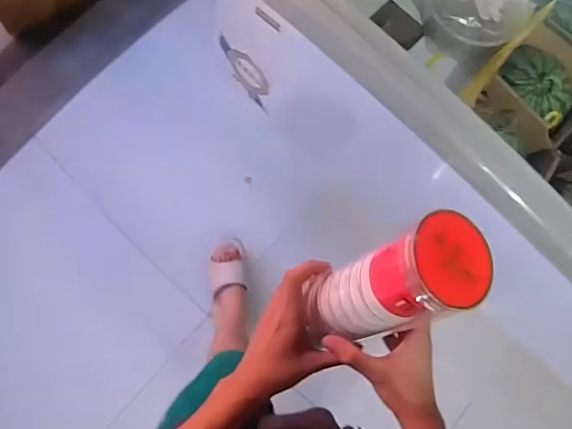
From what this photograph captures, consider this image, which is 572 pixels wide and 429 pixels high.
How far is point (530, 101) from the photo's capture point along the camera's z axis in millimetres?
1078

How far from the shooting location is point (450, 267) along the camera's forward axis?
414 mm

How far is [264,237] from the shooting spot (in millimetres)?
1526

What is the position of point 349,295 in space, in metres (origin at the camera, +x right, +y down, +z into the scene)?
(0.060, 0.077, 0.500)

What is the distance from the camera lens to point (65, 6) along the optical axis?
1573 mm

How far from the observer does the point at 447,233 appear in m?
0.417

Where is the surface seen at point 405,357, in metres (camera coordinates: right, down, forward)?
(0.115, 0.142, 0.499)

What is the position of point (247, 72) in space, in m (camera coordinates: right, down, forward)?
(-0.092, -0.323, 1.180)

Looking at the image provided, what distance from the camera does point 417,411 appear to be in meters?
0.473

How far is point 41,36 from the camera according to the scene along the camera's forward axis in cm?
157.7

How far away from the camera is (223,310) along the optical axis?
1466 mm

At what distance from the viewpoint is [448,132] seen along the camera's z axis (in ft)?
2.746
